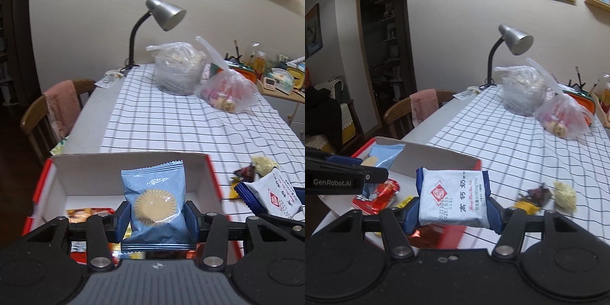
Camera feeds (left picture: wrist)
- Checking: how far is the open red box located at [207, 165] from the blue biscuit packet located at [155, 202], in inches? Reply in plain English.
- The real-world distance between the open red box located at [207, 165] and the blue biscuit packet located at [155, 202] is approximately 7 inches.
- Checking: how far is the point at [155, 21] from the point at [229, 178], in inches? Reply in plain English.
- The real-world distance between the point at [155, 21] and the point at [229, 178] is approximately 36 inches.
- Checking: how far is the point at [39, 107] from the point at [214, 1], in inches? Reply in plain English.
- The real-world distance between the point at [39, 107] and the point at [214, 1] is approximately 41 inches.
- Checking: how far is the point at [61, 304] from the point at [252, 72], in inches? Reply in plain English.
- The real-world distance between the point at [61, 304] and the point at [252, 72] is approximately 33 inches.
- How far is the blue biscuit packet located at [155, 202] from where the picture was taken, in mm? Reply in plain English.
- Relative to the camera, the blue biscuit packet located at [155, 202] sits at a depth of 146 millimetres.
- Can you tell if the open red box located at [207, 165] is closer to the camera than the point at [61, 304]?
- no
